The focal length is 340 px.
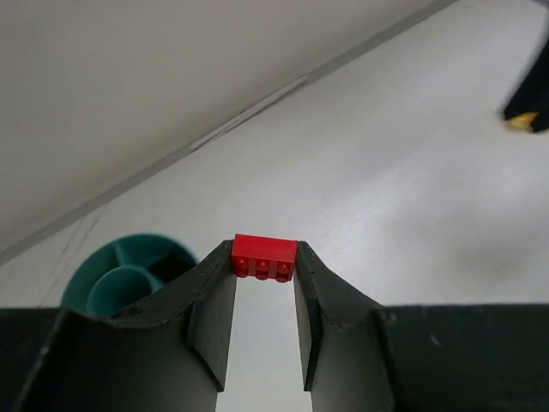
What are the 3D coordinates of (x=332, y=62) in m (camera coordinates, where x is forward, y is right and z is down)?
(0.595, 0.099, -0.265)

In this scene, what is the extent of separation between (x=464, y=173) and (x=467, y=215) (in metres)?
0.066

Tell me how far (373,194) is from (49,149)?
0.422 meters

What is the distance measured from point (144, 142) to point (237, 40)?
0.196m

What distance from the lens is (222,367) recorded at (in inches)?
4.15

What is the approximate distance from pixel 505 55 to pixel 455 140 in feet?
0.724

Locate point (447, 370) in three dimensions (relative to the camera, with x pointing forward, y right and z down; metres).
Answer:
(0.030, 0.016, 0.015)

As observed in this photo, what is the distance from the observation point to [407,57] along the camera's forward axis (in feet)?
1.920

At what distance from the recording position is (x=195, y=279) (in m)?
0.098

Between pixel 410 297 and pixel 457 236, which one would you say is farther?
pixel 457 236

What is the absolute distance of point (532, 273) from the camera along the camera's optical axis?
0.415 meters

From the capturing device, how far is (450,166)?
19.13 inches

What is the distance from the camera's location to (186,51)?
41.8 centimetres

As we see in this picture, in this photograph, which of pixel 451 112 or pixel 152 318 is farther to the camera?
pixel 451 112

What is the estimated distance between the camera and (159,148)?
0.520 m

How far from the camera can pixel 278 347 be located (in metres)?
0.389

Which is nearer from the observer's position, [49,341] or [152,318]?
[49,341]

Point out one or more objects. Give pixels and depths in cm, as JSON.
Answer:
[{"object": "red lego", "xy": [264, 257], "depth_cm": 12.3}, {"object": "teal bowl", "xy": [85, 275], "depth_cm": 35.4}]
